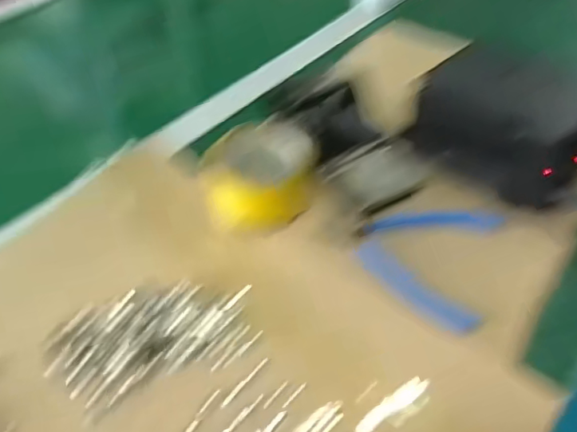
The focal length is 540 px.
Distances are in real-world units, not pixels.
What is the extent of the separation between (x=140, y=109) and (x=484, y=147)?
1115 mm

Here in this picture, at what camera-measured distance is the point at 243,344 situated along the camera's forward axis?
0.39m

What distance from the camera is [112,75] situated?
1.34m

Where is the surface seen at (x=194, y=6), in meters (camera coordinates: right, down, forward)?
(-0.198, -0.439, 1.134)

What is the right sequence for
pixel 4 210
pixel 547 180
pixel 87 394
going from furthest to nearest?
pixel 4 210 → pixel 547 180 → pixel 87 394

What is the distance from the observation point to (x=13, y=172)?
45.66 inches

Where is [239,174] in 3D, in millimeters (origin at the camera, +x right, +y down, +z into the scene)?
(-44, -37, 477)

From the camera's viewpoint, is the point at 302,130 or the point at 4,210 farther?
the point at 4,210

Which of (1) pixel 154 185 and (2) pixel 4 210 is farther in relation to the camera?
(2) pixel 4 210

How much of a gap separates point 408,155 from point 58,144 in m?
1.00

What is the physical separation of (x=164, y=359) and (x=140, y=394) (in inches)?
1.15

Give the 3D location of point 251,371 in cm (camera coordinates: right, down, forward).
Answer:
(-2.5, 10.8, 37.5)

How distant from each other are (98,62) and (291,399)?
1.15 m

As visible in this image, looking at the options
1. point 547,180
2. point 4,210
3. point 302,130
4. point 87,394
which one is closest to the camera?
point 87,394

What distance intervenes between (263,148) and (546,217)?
0.24 meters

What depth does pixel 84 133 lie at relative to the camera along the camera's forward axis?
1294 mm

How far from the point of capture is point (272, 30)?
48.88 inches

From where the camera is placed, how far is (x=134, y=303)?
1.344 feet

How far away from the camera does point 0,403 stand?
0.37 m

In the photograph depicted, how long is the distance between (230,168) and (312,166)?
7.3 centimetres

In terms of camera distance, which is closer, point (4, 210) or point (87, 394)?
point (87, 394)

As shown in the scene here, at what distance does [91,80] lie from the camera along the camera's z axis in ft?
4.28

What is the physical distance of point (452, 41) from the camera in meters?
0.61
